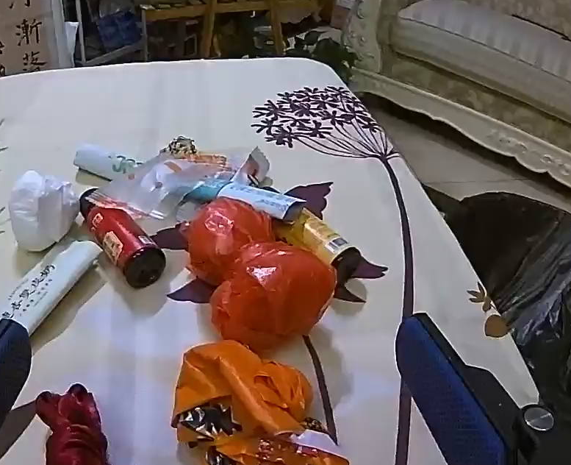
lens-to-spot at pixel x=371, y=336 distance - 212mm
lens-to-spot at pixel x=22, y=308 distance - 187mm
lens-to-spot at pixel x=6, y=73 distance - 889mm
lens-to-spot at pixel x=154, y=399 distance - 176mm
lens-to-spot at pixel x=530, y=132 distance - 1387mm
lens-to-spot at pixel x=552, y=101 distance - 1262mm
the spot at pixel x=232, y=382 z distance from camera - 139mm
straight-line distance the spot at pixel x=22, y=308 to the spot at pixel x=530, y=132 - 1602mm
